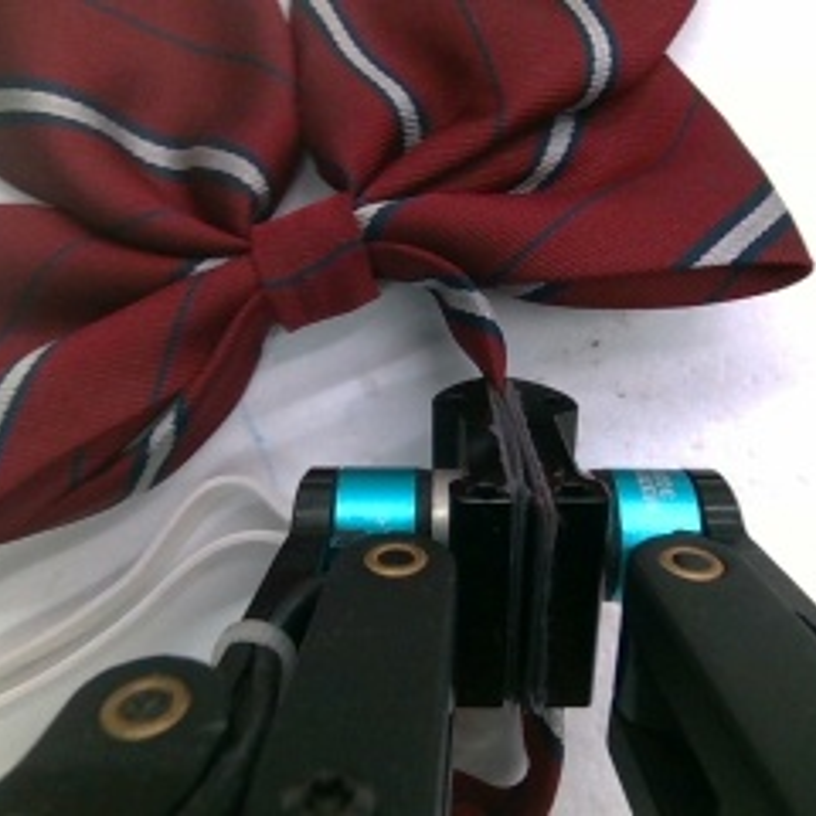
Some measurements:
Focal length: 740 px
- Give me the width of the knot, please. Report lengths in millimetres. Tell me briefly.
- My estimate is 16 mm.
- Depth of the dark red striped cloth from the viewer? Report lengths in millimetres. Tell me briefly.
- 114 mm from the camera.
